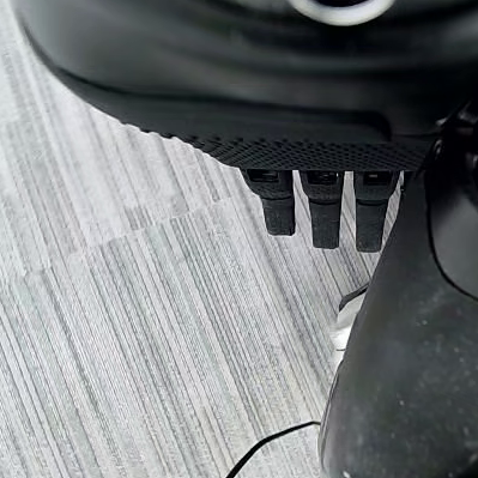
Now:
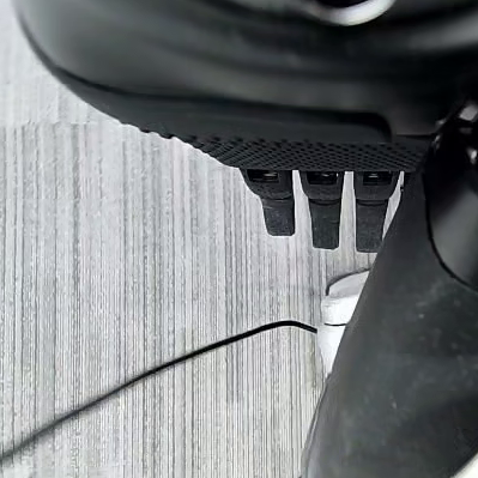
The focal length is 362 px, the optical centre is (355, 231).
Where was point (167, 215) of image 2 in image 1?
[152, 317]
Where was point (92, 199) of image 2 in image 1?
[82, 329]
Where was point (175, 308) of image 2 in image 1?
[189, 392]
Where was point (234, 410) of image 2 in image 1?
[272, 456]
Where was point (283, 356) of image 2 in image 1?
[296, 395]
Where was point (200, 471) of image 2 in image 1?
out of view
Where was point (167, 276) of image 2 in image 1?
[172, 368]
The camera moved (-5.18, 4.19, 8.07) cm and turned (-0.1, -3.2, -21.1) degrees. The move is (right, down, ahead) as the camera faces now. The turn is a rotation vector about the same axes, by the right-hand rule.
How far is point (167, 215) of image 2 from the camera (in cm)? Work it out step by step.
In image 1: (152, 317)
Lens distortion: small
With the camera's turn undone = (152, 317) rotated by (0.1, 3.2, 21.1) degrees = (161, 241)
Disparity in y = 241 − 215 = 26 px
Pixels from centre = 241 − 231 = 10 px
Depth = (focal length × move down − pixels from centre × move ahead) / disparity = (362 × 4.19 − 10 × 8.07) / 26 = (1516.78 − 80.7) / 26 = 1436.08 / 26 = 55.2 cm
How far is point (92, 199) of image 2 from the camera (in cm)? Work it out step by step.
In image 1: (82, 329)
Lens distortion: small
With the camera's turn undone = (82, 329) rotated by (0.1, 3.2, 21.1) degrees = (96, 227)
Disparity in y = 227 − 199 = 28 px
Pixels from centre = 227 − 231 = -4 px
Depth = (focal length × move down − pixels from centre × move ahead) / disparity = (362 × 4.19 − (-4) × 8.07) / 28 = (1516.78 − (-32.28)) / 28 = 1549.06 / 28 = 55.3 cm
